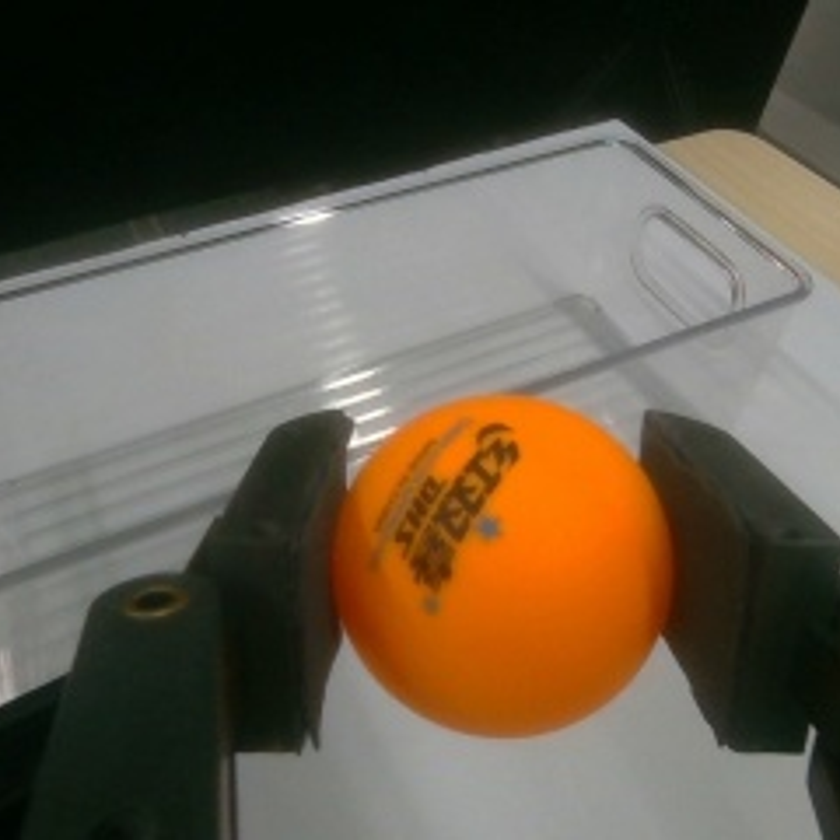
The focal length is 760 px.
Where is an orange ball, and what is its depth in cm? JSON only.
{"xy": [502, 537], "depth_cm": 7.4}
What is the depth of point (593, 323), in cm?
31.5
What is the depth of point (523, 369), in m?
0.296
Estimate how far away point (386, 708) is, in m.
0.211
